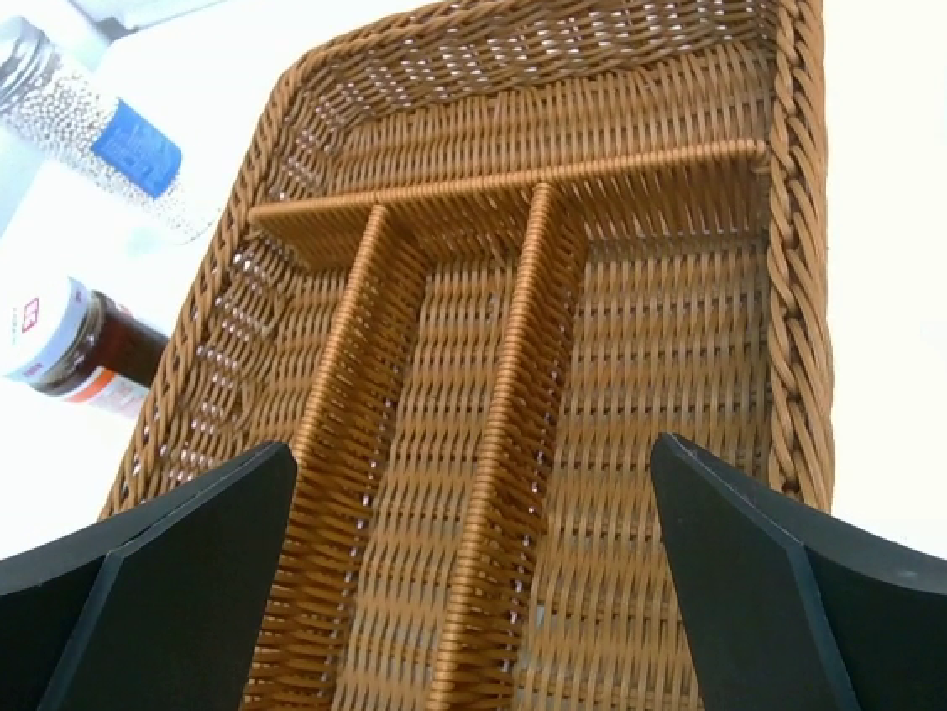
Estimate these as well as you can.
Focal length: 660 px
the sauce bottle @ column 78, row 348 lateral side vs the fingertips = left
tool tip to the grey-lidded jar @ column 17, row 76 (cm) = 37.5
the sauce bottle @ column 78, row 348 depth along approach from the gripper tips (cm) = 14.1
